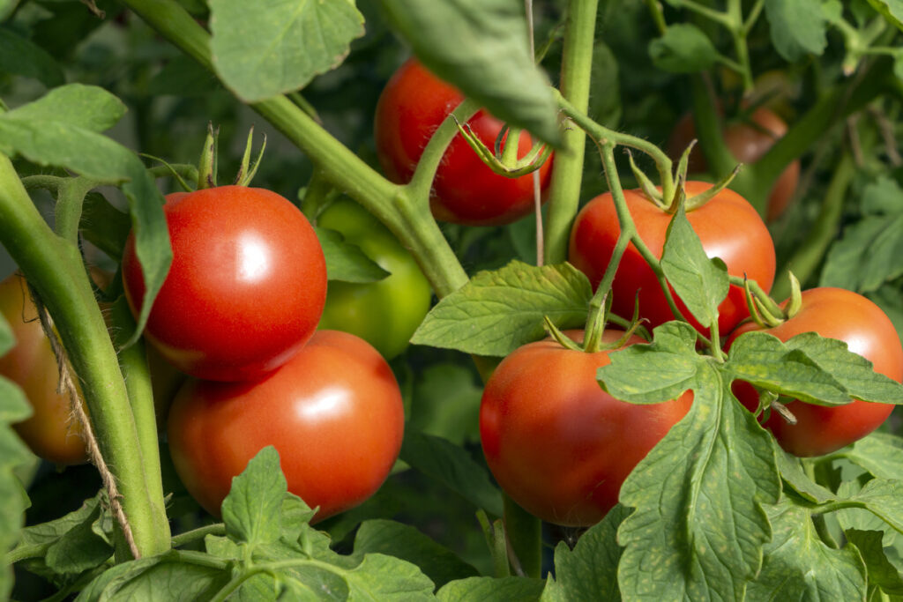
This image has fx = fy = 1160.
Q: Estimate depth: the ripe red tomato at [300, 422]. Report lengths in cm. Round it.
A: About 37 centimeters.
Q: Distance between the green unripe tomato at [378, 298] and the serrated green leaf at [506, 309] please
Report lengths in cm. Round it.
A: About 7 centimeters.
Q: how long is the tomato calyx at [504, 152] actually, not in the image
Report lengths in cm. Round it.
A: About 3 centimeters.
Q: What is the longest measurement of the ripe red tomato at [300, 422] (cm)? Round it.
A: About 8 centimeters.
